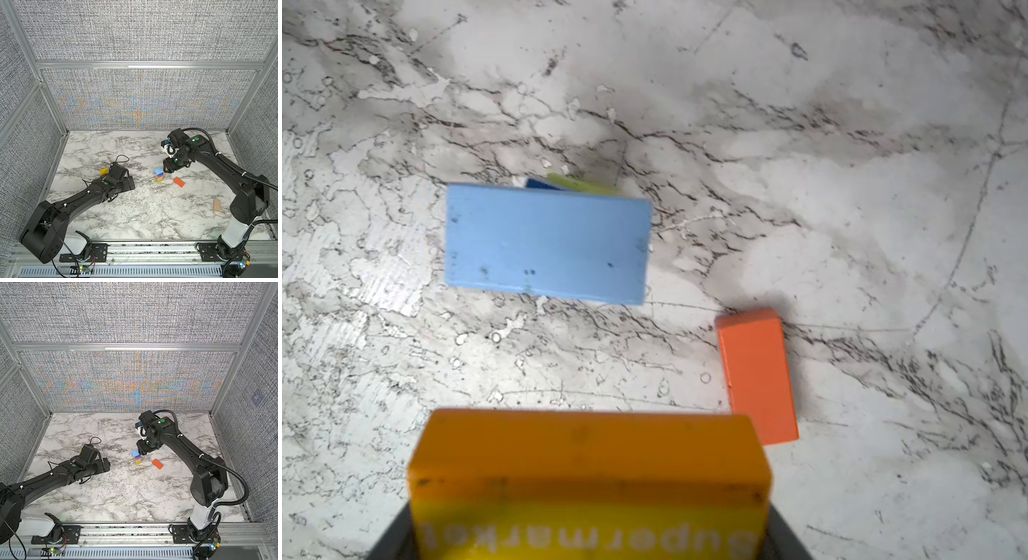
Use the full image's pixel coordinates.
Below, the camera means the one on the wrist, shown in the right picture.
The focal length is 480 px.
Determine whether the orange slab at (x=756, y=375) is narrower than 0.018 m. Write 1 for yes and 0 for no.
0
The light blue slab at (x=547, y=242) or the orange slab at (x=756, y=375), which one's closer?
The light blue slab
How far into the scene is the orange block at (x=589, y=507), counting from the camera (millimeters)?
Roughly 74 mm
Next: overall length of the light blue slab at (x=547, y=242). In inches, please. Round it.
Roughly 2 in
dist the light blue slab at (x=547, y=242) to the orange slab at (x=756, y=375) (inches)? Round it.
Roughly 6 in
